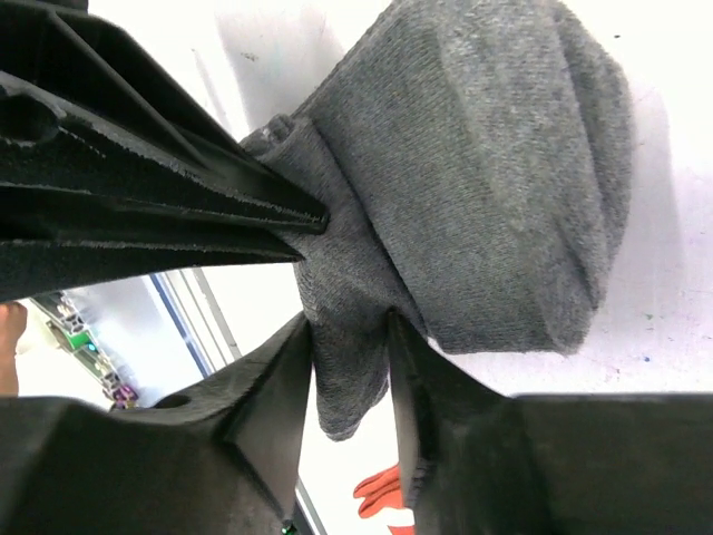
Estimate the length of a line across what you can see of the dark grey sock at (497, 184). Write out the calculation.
True span ≈ 8.8 cm
Edge pixels: (288, 242), (630, 148)
Span in the image = √((630 - 288)² + (242 - 148)²) = 355 px
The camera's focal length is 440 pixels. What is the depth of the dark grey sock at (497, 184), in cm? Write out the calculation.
Depth = focal length · true span / span in the image = 440 · 8.8 / 355 = 10.9 cm
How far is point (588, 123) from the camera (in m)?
0.082
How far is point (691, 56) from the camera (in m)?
0.075
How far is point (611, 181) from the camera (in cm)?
8.6
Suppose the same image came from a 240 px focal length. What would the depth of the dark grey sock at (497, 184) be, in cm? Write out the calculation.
Depth = focal length · true span / span in the image = 240 · 8.8 / 355 = 5.9 cm
